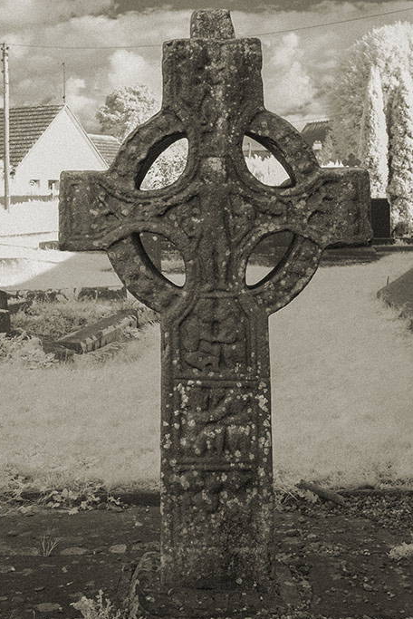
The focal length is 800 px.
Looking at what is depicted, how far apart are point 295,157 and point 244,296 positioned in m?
0.58

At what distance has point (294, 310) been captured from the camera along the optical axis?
953 centimetres

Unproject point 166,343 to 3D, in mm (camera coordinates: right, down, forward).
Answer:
(-157, 131, 3123)

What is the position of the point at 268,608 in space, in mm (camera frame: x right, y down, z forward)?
(228, 1100, 2950)

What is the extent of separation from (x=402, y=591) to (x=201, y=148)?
6.16ft

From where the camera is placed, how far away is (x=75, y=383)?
21.5ft

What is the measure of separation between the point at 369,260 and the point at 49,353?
872 cm

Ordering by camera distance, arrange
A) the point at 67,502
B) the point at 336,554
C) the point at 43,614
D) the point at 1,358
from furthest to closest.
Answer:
the point at 1,358
the point at 67,502
the point at 336,554
the point at 43,614

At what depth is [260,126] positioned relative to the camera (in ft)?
9.99

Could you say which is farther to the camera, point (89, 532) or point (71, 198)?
point (89, 532)

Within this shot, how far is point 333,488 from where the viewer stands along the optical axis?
434 centimetres

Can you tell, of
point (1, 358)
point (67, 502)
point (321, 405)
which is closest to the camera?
point (67, 502)

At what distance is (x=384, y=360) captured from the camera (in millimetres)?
7112

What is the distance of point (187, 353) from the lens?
3.12m

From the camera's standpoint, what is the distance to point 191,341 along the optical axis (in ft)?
10.2

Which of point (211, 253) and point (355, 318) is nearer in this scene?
point (211, 253)

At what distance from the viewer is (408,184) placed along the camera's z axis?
22664 mm

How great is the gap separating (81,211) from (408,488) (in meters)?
2.35

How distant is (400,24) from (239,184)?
3853 cm

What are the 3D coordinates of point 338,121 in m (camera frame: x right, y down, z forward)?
(6.79, -9.66, 41.32)

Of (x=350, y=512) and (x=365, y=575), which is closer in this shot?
(x=365, y=575)

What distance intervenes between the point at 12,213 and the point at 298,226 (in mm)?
21734

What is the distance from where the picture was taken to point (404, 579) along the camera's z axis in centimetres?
322
